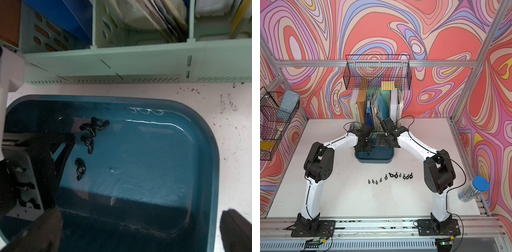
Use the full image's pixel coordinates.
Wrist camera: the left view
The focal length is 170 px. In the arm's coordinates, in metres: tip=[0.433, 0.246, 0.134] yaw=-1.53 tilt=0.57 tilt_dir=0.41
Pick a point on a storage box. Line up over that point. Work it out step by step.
Storage box: pixel (212, 156)
Where the gripper would land: (165, 174)
Offset right in the image ≈ 0.045 m
Offset up in the image ≈ 0.030 m
Image right, in the arm's axes = (cos(yaw), sin(yaw)) = (cos(-1.53), sin(-1.53)) = (0.041, -0.999)
Image up, in the arm's axes = (-sin(yaw), cos(yaw)) = (0.999, 0.041)
Move = offset right × image right + offset up × image up = 0.045 × (0.041, -0.999) + 0.030 × (0.999, 0.041) = (0.032, -0.044) m
Target = tip + move = (0.433, 0.246) + (0.032, -0.044) = (0.465, 0.202) m
Distance to move = √(0.032² + (-0.044)²) = 0.054 m
Already lined up (within 0.02 m)? 0.054 ≥ 0.02, so no
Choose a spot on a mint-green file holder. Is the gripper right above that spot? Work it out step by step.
Mint-green file holder: pixel (146, 57)
Where the gripper would land: (165, 174)
Offset right in the image ≈ -0.010 m
Offset up in the image ≈ 0.110 m
Image right, in the arm's axes = (cos(yaw), sin(yaw)) = (cos(-1.53), sin(-1.53)) = (0.041, -0.999)
Image up, in the arm's axes = (-sin(yaw), cos(yaw)) = (0.999, 0.041)
Move = offset right × image right + offset up × image up = -0.010 × (0.041, -0.999) + 0.110 × (0.999, 0.041) = (0.109, 0.015) m
Target = tip + move = (0.433, 0.246) + (0.109, 0.015) = (0.542, 0.261) m
Distance to move = √(0.109² + 0.015²) = 0.110 m
Lined up (within 0.02 m)? 0.110 ≥ 0.02, so no
